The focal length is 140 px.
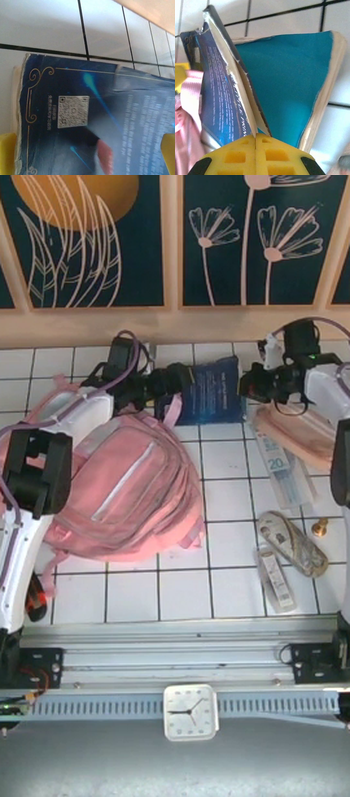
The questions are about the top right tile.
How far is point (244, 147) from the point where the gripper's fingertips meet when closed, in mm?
23

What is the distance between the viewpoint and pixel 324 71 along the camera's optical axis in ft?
0.474

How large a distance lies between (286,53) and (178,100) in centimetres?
19.9

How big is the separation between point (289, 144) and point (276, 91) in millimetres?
59

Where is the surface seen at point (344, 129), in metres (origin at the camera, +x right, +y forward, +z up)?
(0.074, 0.135, -0.038)

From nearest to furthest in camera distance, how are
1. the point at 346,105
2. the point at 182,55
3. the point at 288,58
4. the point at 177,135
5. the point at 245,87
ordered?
the point at 245,87 → the point at 346,105 → the point at 288,58 → the point at 177,135 → the point at 182,55

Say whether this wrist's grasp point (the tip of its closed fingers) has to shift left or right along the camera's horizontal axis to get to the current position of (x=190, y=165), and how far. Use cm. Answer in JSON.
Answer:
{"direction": "left", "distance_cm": 10.3}

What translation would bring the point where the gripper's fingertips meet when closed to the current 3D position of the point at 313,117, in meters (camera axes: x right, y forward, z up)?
(0.056, 0.054, 0.006)

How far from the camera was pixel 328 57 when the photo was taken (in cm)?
14.3

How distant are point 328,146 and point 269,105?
0.234 feet

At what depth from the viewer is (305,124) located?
0.151m

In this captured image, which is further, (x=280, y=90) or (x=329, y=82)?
(x=280, y=90)

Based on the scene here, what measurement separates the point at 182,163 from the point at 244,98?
0.189m

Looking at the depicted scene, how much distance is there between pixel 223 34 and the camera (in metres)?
0.088

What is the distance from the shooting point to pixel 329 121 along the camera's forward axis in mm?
142

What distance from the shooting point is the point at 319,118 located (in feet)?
0.475

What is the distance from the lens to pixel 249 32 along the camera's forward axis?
0.198m

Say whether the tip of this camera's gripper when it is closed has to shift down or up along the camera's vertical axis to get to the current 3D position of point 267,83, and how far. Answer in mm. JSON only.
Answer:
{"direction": "up", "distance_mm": 40}

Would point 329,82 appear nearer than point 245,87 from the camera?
No

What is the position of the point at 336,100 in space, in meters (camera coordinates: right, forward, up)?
(0.069, 0.139, -0.012)

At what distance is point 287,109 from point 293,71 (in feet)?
0.135

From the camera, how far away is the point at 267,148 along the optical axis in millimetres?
71

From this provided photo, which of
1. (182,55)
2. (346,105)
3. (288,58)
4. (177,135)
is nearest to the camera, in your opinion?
(346,105)

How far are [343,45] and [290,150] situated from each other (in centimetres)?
11.5

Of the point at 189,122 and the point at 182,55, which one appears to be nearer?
the point at 189,122

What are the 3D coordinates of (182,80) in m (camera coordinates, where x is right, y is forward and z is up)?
(-0.085, 0.147, 0.008)

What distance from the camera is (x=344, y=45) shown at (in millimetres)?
138
